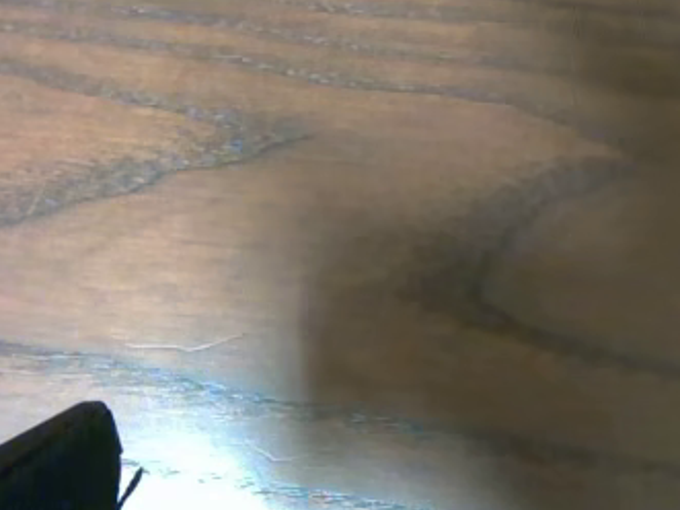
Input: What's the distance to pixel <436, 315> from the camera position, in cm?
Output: 15.7 cm
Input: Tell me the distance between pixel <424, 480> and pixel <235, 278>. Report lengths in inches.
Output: 2.5 in
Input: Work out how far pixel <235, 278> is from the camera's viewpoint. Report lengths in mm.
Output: 164 mm
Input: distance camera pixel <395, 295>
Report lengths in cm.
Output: 15.9 cm
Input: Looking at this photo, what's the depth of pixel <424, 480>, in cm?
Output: 15.3 cm
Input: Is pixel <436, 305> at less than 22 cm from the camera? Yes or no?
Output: yes
